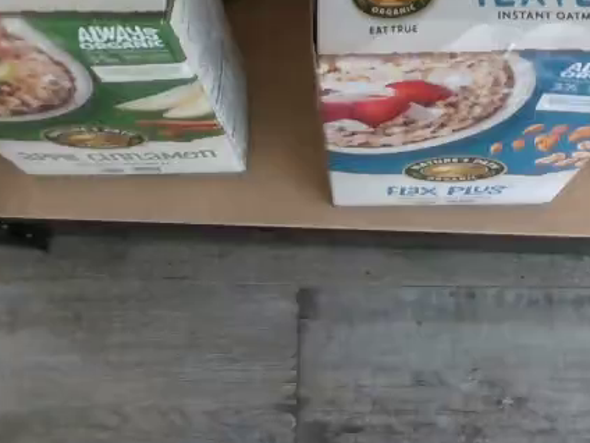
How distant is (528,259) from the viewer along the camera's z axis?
1.794 ft

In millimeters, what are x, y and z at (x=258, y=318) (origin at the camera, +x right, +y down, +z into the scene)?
(-24, 64, 558)

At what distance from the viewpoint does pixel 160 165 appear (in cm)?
46.7

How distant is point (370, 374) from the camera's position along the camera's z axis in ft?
1.79

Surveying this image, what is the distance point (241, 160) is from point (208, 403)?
17.5 cm

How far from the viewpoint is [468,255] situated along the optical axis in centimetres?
55.0

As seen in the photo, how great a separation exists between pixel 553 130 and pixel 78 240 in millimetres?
346

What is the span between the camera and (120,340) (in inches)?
22.24

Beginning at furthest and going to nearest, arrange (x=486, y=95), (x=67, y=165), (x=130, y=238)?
(x=130, y=238)
(x=67, y=165)
(x=486, y=95)

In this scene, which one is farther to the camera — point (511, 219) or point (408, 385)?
point (408, 385)

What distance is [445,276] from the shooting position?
0.55m

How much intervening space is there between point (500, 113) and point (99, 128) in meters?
0.19

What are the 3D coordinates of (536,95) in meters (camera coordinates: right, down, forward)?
(0.093, -0.049, 0.319)

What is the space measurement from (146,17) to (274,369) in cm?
30.6

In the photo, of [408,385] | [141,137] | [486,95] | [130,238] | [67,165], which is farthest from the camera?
[130,238]

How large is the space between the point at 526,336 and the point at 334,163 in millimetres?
220

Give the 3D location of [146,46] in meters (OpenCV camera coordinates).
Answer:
(-0.054, -0.064, 0.315)

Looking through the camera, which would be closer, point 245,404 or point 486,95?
point 486,95

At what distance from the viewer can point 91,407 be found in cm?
55.9

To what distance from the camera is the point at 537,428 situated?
0.53 meters

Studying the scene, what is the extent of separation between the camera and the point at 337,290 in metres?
0.56

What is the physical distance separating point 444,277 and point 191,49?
0.28 metres
